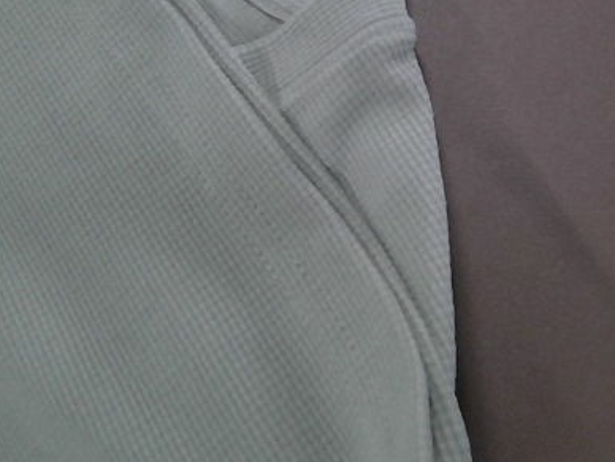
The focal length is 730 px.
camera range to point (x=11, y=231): 0.21 m
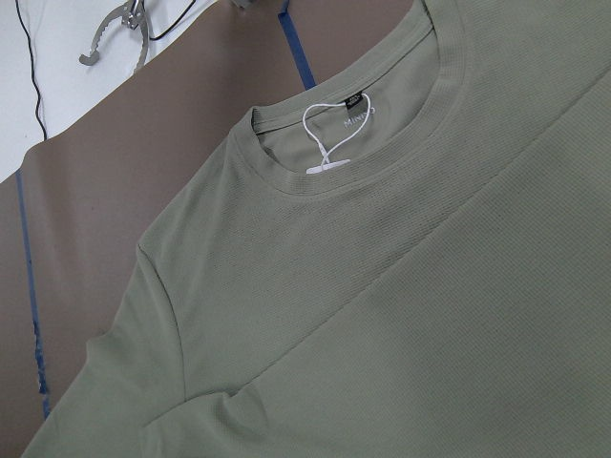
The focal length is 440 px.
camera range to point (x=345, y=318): 0.32 m
